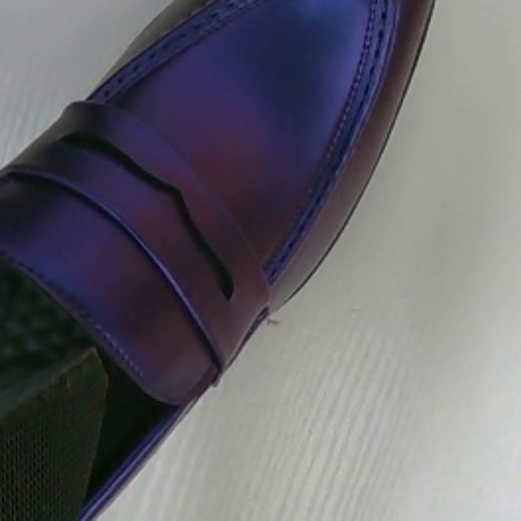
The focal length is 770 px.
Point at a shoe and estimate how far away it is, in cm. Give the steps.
Location: (187, 193)
Opposite edges: (44, 136), (256, 327)
Size in pixels = √((256 - 44)² + (327 - 136)²) = 285 px
True size ≈ 8.4 cm
Distance = focal length · true size / size in pixels = 770 · 8.4 / 285 = 22.7 cm
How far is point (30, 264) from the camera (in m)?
0.19
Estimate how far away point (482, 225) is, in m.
0.32
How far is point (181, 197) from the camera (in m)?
0.21
